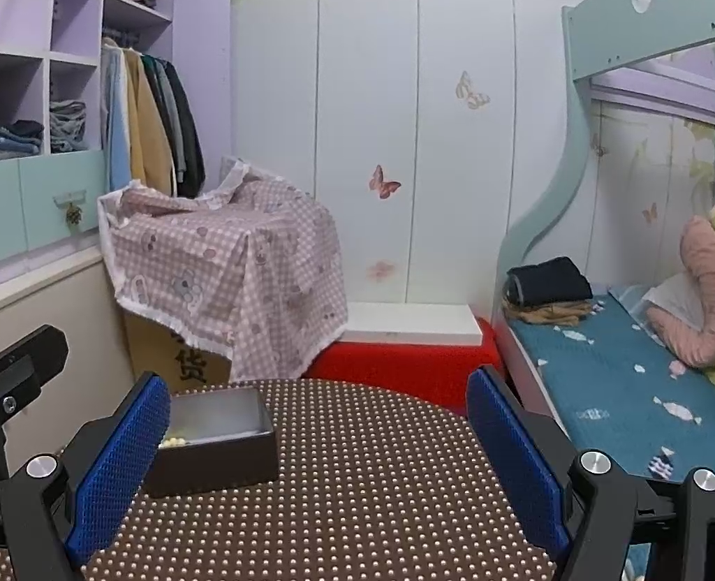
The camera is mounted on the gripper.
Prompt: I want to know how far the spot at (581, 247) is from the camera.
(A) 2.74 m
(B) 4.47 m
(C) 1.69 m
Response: (C) 1.69 m

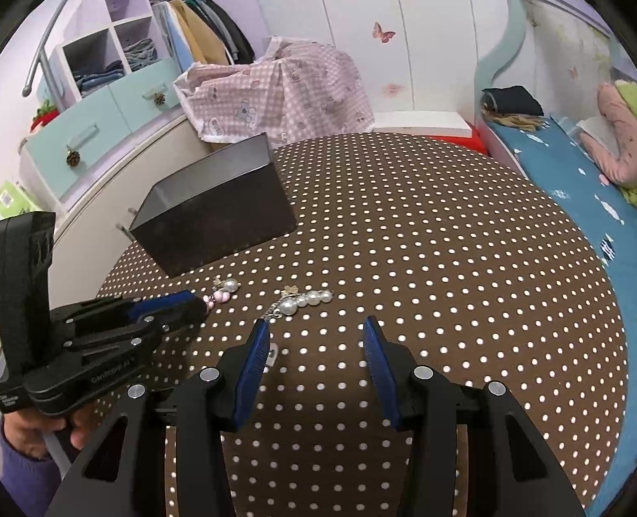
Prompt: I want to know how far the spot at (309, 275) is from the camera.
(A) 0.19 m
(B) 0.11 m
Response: (A) 0.19 m

